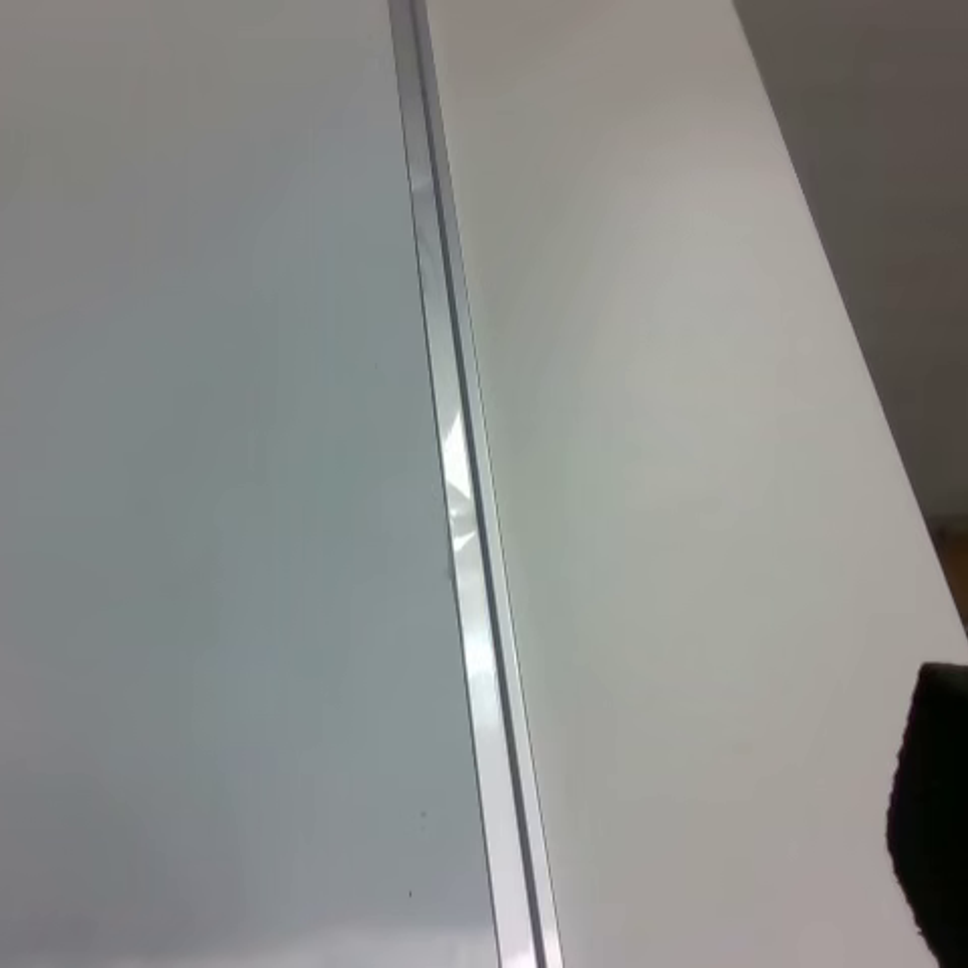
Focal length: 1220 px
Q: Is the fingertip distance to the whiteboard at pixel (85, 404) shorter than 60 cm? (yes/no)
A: yes
